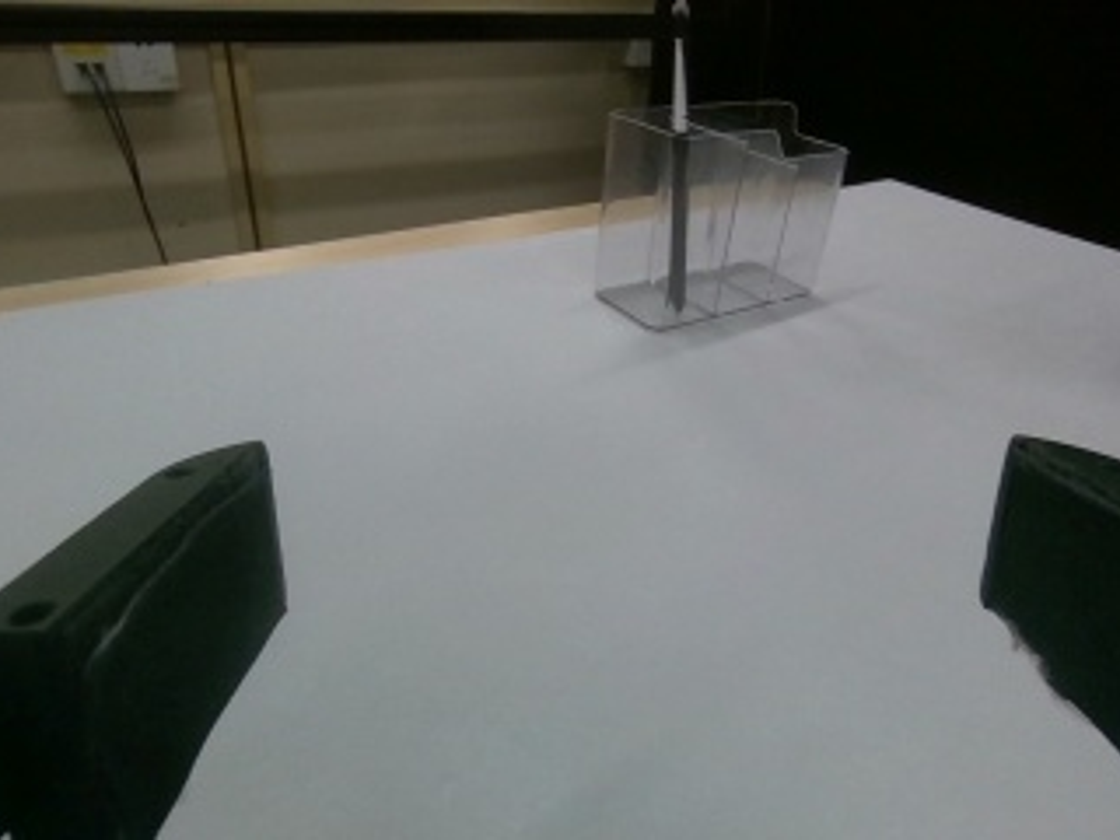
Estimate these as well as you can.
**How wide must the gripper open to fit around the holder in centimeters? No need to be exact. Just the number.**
13

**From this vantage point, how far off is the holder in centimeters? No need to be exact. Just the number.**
38

